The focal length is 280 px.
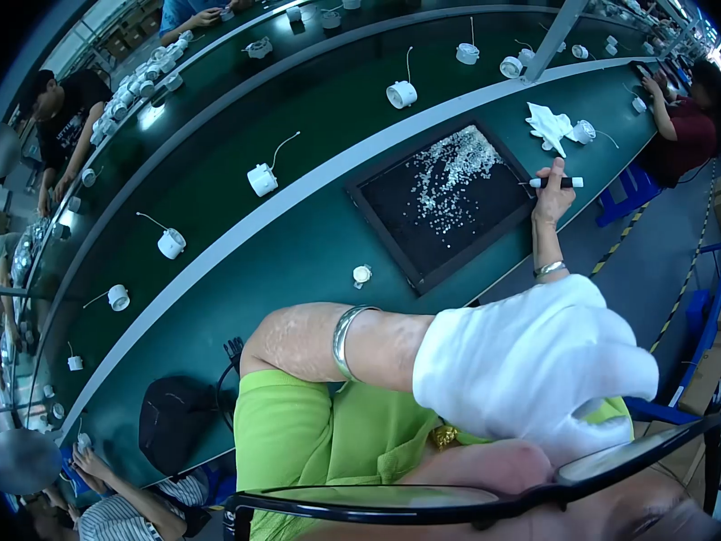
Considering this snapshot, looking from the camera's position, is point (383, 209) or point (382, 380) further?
point (383, 209)

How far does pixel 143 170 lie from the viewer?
0.516 m

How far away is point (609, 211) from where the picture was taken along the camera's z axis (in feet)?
3.841

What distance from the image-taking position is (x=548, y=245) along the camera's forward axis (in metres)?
0.374

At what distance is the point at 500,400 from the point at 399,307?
0.337 m

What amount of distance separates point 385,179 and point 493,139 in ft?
0.763

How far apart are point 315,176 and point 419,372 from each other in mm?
396

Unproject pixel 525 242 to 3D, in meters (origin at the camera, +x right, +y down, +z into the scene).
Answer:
(0.287, -0.054, 0.423)

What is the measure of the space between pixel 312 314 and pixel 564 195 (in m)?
0.419

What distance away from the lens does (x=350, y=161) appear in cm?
45.1

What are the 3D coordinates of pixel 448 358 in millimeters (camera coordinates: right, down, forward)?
(46, 46, 135)

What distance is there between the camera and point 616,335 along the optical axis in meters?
0.076

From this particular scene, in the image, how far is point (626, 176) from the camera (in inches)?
44.11

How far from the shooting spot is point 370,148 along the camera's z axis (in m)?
0.456

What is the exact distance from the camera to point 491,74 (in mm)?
494

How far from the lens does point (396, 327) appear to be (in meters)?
0.175

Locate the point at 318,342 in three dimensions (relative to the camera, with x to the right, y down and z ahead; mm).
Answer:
(-33, 56, 209)

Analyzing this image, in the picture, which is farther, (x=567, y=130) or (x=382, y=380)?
(x=567, y=130)

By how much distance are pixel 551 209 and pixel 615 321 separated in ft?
1.187

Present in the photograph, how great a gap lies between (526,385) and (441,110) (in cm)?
54.5
